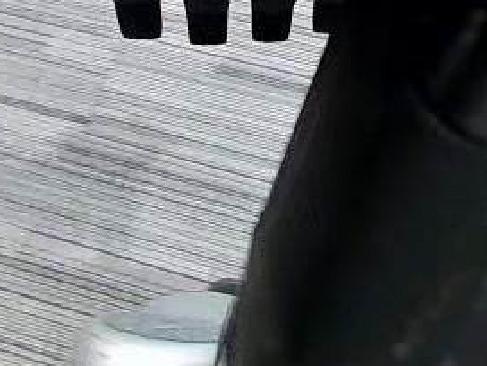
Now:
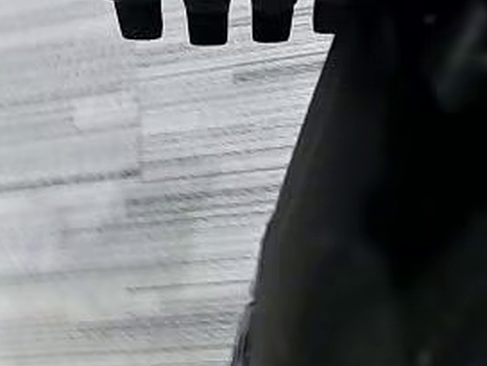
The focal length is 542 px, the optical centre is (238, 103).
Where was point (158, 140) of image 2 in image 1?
[119, 99]
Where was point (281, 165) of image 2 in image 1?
[227, 167]
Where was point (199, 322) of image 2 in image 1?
[85, 287]
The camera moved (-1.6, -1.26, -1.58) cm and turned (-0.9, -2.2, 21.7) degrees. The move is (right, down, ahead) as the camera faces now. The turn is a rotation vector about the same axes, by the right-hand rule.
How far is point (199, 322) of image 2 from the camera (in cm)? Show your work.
Match in image 1: (85, 287)
Lens distortion: small
With the camera's turn undone = (85, 287) rotated by (0.9, 2.2, -21.7) degrees = (183, 315)
Parallax in x = 183 - 199 = -16 px
Pixels from centre = 183 - 238 = -55 px
Depth = (focal length * move right - pixels from centre * move ahead) / parallax = (542 * (-1.6) - (-55) * (-1.58)) / (-16) = (-867.2 - 86.9) / (-16) = -954.1 / (-16) = 59.6 cm
